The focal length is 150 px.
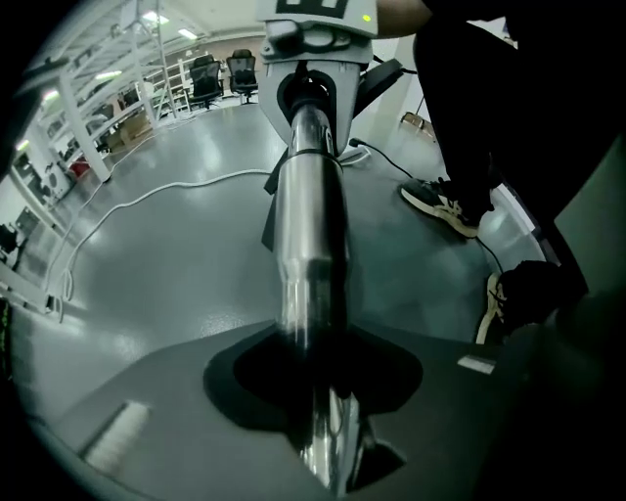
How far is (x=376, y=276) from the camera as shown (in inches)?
10.04

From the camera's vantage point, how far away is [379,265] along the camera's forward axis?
0.881 ft

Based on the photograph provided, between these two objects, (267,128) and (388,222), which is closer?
(388,222)

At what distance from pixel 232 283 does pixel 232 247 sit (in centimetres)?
7.0

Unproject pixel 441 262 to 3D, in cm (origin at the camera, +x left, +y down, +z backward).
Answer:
(-31.9, 4.0, -29.4)

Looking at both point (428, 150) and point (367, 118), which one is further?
point (367, 118)

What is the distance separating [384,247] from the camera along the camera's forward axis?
29.6cm

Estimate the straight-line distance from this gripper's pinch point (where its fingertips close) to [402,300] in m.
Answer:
0.204

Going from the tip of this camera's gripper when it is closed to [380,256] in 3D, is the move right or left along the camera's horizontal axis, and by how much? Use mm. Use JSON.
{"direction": "right", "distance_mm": 131}

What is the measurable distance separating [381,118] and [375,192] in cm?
156.0

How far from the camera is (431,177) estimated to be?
1.868ft

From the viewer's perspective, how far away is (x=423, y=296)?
0.242 meters

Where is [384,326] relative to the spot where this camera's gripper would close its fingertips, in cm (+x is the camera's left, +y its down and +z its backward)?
(-10.7, 7.3, -9.3)

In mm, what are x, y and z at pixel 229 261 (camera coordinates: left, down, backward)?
(143, 26, -236)

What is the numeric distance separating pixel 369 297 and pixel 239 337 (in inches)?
8.24

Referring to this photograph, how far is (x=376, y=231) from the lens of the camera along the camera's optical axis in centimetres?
31.6

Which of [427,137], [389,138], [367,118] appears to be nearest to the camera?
[389,138]

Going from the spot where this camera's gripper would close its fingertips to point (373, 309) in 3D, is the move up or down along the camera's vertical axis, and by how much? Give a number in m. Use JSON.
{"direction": "down", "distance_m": 0.050}

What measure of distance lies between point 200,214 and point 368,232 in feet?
1.245

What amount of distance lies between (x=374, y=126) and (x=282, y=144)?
88.2 cm

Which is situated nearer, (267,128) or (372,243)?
(372,243)

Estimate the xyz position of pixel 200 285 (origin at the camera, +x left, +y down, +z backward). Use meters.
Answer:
(0.185, 0.064, -0.206)

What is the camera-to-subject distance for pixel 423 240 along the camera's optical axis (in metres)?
0.324

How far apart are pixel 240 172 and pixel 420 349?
1.871 feet

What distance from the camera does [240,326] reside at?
185 mm

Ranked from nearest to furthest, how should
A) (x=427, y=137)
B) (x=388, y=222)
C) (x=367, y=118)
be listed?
(x=388, y=222)
(x=367, y=118)
(x=427, y=137)

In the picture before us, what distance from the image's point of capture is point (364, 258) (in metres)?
0.273
